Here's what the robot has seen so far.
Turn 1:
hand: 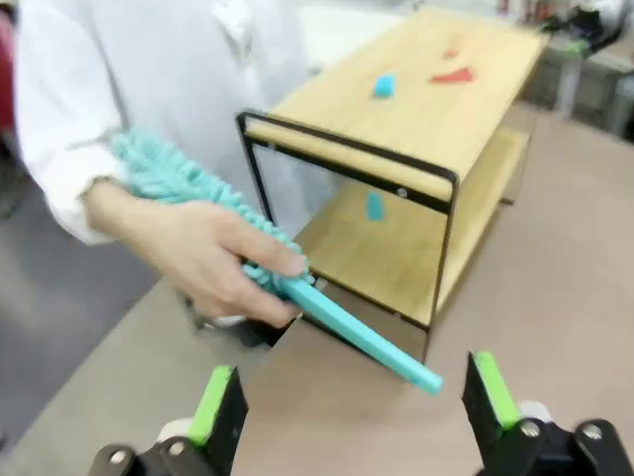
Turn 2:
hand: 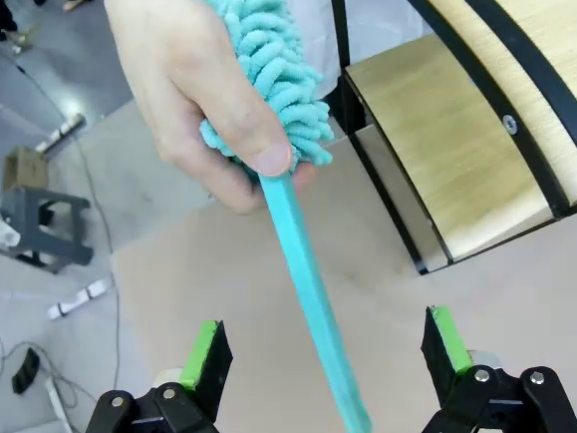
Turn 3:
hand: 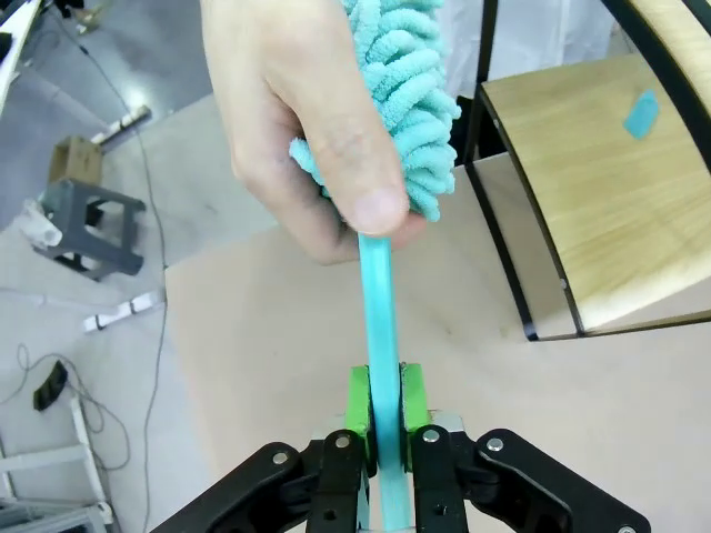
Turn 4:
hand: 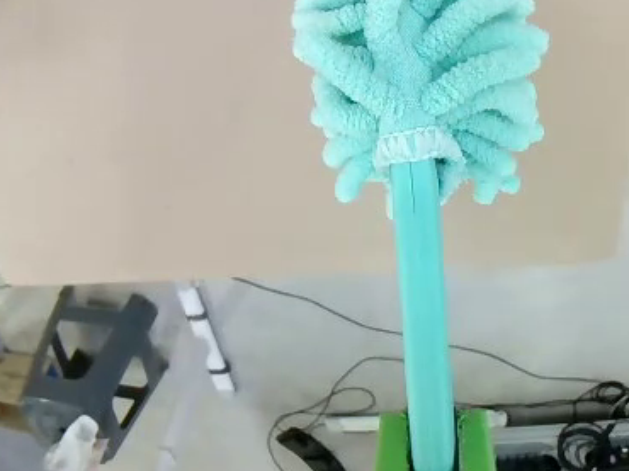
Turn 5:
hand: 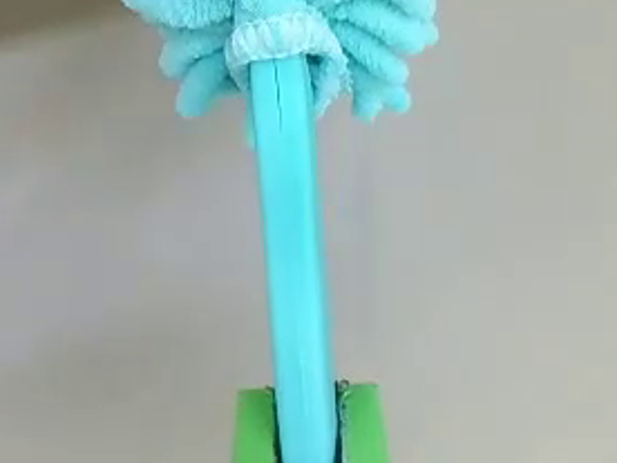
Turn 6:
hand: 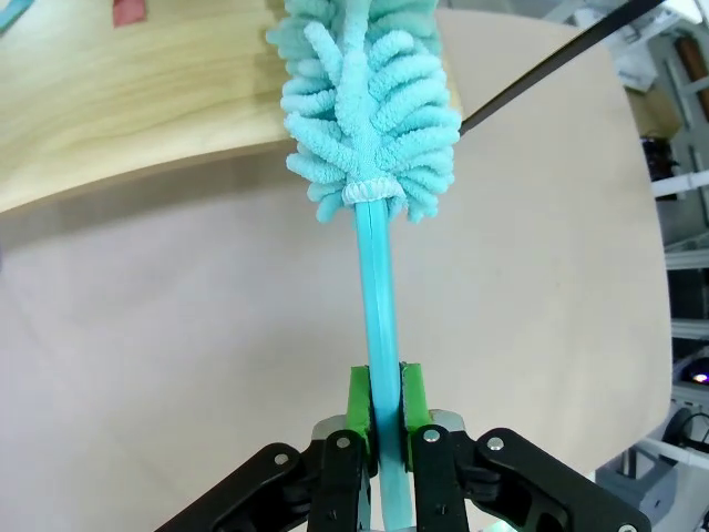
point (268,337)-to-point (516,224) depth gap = 60 mm
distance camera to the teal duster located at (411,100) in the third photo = 120 mm
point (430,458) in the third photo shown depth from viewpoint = 95 mm
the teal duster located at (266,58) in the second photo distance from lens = 135 mm
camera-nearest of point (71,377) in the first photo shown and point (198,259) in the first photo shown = point (198,259) in the first photo shown
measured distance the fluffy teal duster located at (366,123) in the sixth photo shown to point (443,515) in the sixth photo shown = 107 mm
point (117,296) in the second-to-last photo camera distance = 404 mm
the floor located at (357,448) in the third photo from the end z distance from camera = 2090 mm
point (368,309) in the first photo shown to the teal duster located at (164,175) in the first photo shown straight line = 374 mm
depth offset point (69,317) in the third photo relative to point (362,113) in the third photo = 1482 mm
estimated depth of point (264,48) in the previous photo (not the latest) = 119 mm
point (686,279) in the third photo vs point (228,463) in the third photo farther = point (228,463) in the third photo
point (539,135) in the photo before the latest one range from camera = 479 mm
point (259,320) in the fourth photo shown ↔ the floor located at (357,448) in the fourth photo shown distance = 649 mm
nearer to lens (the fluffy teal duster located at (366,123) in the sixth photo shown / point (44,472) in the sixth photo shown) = the fluffy teal duster located at (366,123) in the sixth photo shown
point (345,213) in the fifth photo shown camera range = 441 mm
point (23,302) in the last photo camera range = 281 mm
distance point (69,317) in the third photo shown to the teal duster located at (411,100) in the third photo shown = 2056 mm
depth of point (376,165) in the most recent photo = 119 mm
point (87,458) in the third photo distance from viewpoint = 1375 mm
